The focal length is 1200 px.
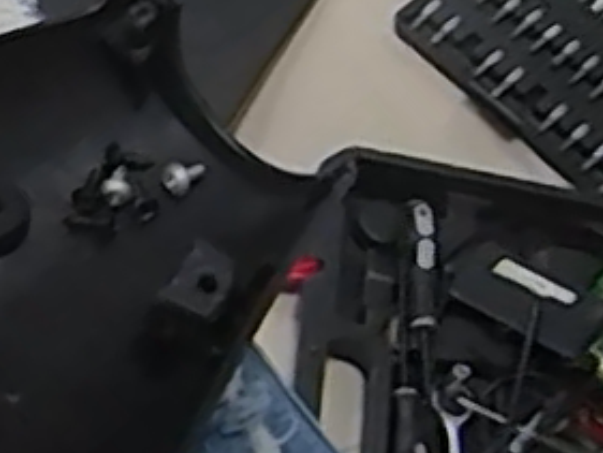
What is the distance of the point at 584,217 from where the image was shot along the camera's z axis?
940mm

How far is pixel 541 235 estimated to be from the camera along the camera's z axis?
94.0 centimetres

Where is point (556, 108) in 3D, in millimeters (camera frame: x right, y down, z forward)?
(201, -96, 1015)

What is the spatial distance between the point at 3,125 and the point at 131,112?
0.111ft

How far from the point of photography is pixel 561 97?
102.2 centimetres

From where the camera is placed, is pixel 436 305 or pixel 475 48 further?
pixel 475 48

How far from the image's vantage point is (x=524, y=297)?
0.868 meters

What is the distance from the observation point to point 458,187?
0.934 m

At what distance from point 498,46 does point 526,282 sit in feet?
0.818

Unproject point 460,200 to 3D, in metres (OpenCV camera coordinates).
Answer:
(0.115, -0.020, 0.927)

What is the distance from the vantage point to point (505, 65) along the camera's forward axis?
3.374ft

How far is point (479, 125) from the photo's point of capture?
3.327ft

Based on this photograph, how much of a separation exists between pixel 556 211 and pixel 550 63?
0.510 ft

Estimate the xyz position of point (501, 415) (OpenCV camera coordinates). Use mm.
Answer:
(127, 123, 830)

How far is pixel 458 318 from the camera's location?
2.817ft

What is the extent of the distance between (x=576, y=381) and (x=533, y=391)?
2.8 cm

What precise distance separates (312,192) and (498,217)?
0.645 m

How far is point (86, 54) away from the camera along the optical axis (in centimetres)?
29.8

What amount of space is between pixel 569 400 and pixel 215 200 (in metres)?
0.587

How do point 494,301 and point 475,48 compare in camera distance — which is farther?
point 475,48
